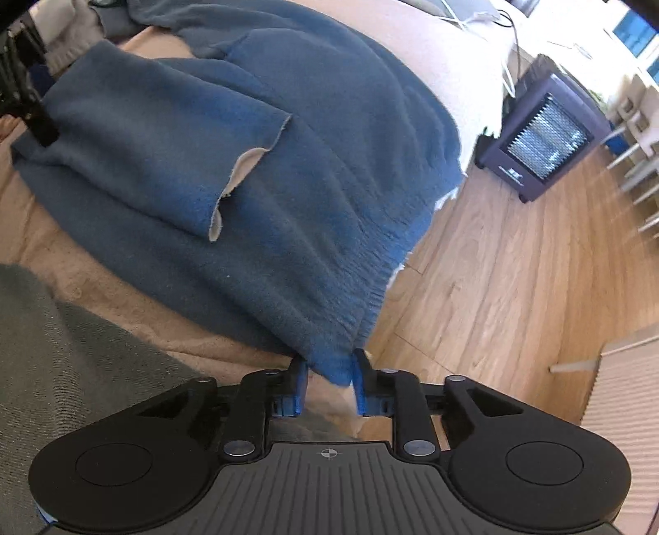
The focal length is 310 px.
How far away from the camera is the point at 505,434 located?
0.182ft

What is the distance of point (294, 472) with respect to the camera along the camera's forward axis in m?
0.05

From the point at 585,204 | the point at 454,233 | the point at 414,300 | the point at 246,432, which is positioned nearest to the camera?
the point at 246,432

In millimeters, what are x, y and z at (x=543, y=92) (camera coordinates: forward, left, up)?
(511, -523, 476)

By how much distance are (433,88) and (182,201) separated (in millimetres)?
231

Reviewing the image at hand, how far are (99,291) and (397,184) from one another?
0.18m

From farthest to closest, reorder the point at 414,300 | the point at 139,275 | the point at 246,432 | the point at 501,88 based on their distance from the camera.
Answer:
1. the point at 414,300
2. the point at 501,88
3. the point at 139,275
4. the point at 246,432

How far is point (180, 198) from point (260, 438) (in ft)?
0.35

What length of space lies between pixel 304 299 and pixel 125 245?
0.09 metres

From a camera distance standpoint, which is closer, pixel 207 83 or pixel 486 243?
pixel 207 83

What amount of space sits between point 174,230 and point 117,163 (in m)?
0.05

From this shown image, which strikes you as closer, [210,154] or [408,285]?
[210,154]

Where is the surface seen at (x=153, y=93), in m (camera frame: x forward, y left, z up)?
(0.129, 0.102, 0.110)

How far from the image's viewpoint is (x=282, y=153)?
14.6 centimetres

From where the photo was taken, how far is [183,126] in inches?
5.17

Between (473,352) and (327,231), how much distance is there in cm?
56.1

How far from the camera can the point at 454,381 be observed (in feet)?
0.28

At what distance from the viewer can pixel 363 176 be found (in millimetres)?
166

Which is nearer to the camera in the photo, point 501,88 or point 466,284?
point 501,88

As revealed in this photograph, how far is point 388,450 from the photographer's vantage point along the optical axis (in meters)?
0.06

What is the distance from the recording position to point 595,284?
0.83 m

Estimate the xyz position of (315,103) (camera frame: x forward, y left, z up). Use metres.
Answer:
(0.160, 0.010, 0.108)

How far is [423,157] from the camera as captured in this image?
0.19m
